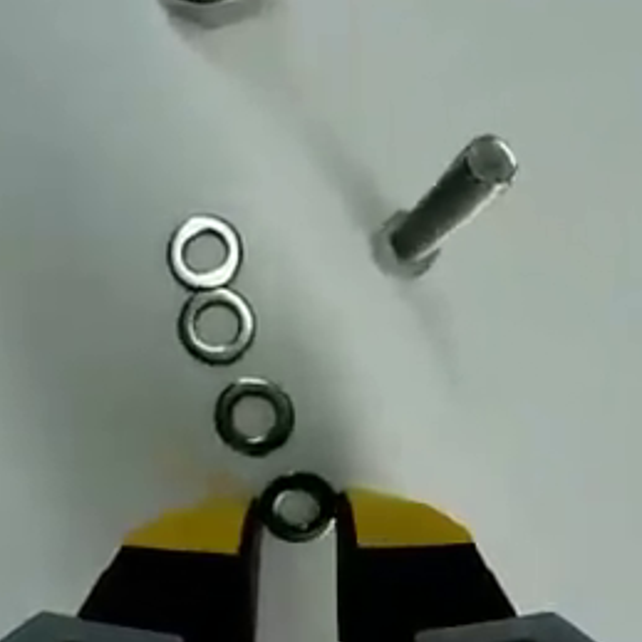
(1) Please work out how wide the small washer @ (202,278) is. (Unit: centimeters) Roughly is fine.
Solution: 2 centimeters
